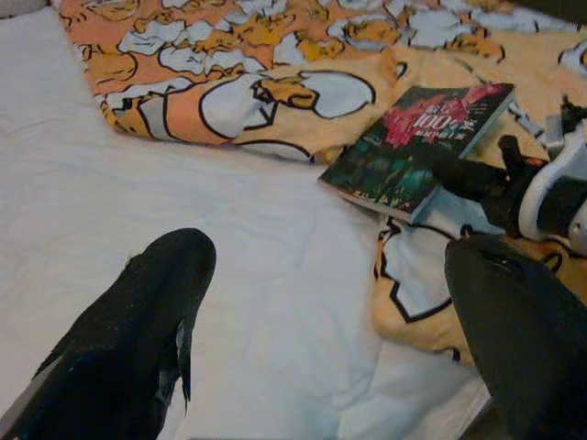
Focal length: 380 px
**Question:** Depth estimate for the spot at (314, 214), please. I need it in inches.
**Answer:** 17.1 in

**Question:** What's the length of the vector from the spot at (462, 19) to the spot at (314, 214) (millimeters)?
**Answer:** 644 mm

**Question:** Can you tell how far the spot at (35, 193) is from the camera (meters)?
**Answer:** 0.471 m

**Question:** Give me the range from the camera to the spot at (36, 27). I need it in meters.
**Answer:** 0.842 m

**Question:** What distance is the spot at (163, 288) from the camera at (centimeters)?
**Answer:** 6.9 cm

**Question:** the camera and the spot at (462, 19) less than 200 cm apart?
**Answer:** yes

